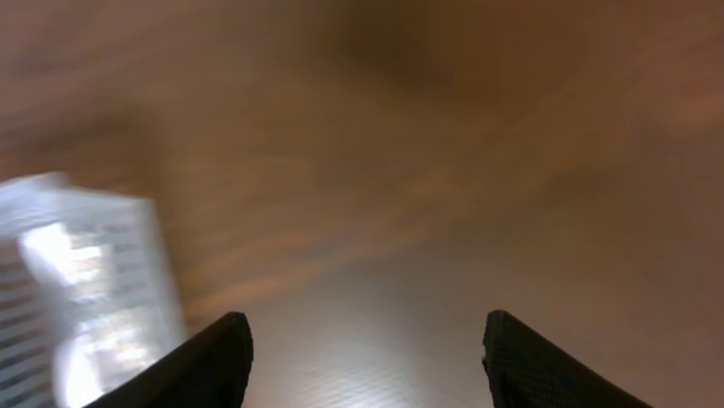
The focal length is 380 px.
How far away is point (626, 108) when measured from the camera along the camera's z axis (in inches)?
10.40

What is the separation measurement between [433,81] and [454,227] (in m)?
0.107

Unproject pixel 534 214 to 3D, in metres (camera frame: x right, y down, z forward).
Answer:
(0.122, 0.007, 0.269)

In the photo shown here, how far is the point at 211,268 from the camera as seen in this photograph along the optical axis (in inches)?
11.38

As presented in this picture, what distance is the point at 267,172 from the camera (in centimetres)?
28.6

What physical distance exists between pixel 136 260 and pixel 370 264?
17.9 centimetres

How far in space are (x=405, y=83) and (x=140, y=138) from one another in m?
0.210

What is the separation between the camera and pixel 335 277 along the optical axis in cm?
28.1

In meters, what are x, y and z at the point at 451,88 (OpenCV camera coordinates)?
(0.065, -0.084, 0.275)

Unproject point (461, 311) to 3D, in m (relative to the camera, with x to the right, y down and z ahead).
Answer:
(0.072, 0.077, 0.272)

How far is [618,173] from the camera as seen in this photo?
0.866 feet

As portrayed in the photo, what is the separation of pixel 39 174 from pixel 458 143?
33.0cm

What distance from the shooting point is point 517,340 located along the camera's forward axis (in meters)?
0.076

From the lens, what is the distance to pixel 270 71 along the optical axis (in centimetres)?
28.7

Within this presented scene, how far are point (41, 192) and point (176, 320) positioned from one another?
151 millimetres

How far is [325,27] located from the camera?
11.17 inches

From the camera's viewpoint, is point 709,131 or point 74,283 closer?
point 709,131

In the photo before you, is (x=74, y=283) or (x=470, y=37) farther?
(x=74, y=283)

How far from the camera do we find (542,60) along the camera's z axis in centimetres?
27.0

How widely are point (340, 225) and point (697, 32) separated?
283 mm
